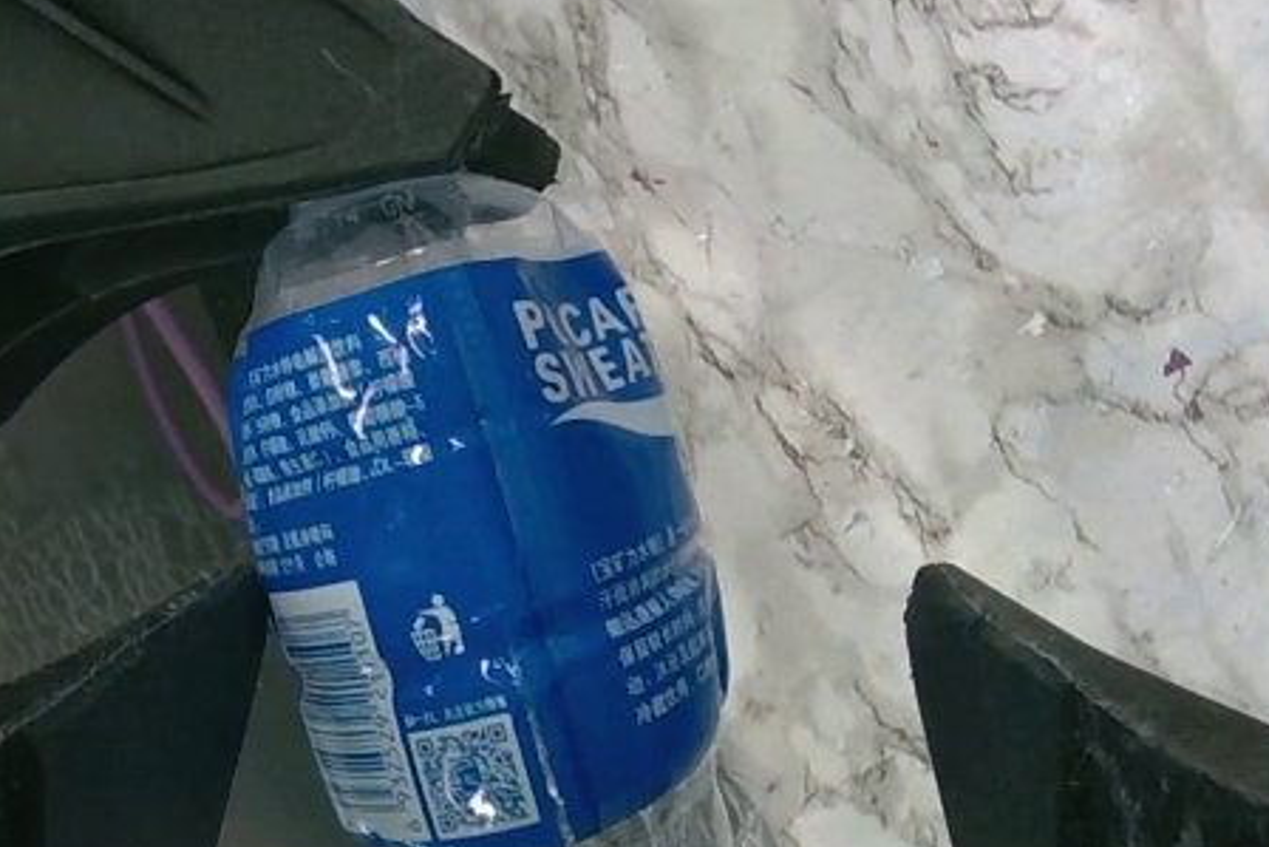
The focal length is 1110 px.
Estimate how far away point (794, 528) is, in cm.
41.7
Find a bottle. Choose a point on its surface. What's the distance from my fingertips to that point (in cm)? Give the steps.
Where the fingertips would meet: at (591, 584), depth ≈ 14.9 cm
Bottle: at (485, 565), depth ≈ 12.6 cm
Forward = object depth - fingertip depth = 12.6 - 14.9 = -2.3 cm
Right of the fingertips ≈ -1.1 cm
Down from the fingertips ≈ -0.5 cm
Total distance = sqrt(forward^2 + right^2 + down^2) = sqrt((-2.3)^2 + (-1.1)^2 + (-0.5)^2) = 2.6 cm
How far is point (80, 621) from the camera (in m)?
0.568
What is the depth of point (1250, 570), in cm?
35.8
